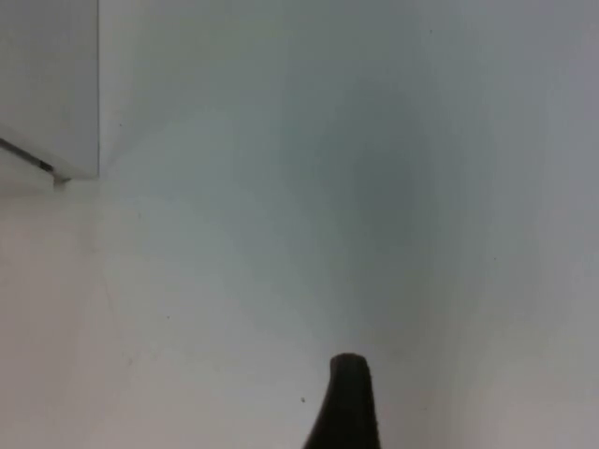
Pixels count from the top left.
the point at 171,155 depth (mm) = 388
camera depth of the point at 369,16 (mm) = 394
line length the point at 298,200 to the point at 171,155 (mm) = 92
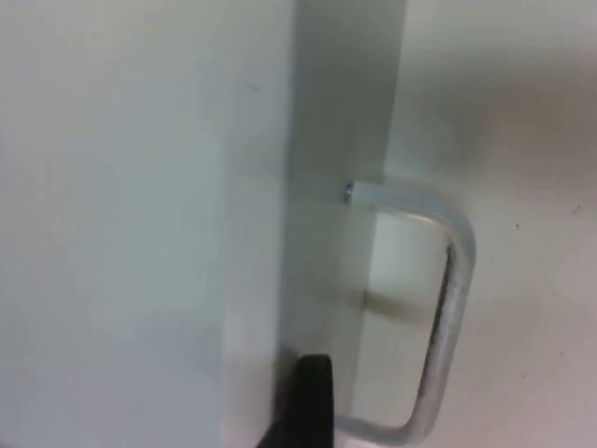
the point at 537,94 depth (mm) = 133
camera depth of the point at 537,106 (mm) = 134
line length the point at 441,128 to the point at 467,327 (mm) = 56
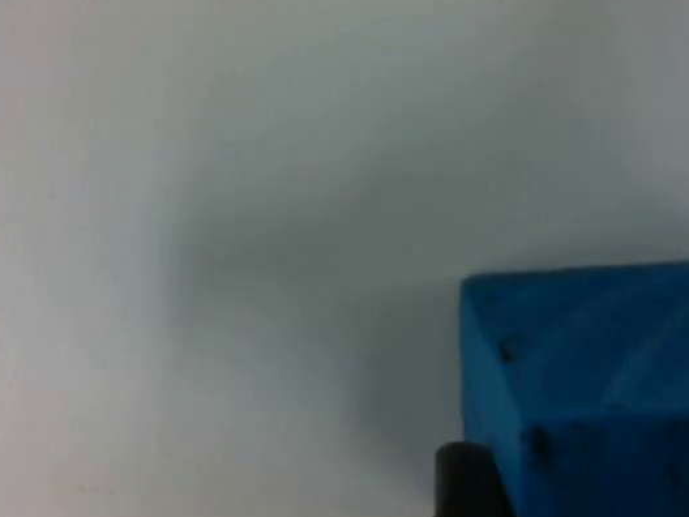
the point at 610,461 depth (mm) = 87
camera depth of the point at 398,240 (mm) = 134
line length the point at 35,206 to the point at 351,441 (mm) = 68
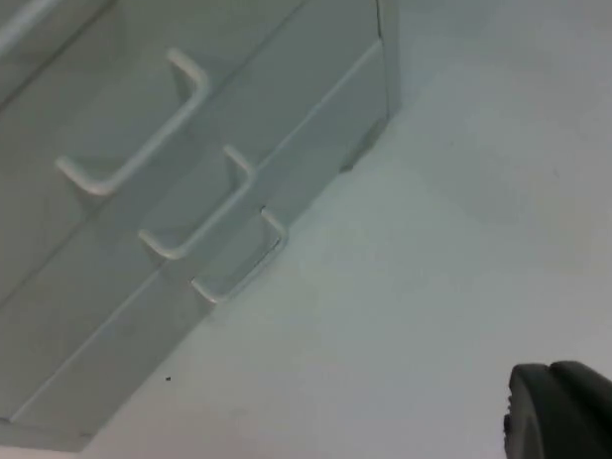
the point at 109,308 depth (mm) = 342
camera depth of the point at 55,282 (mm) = 292
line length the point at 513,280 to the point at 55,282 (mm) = 287
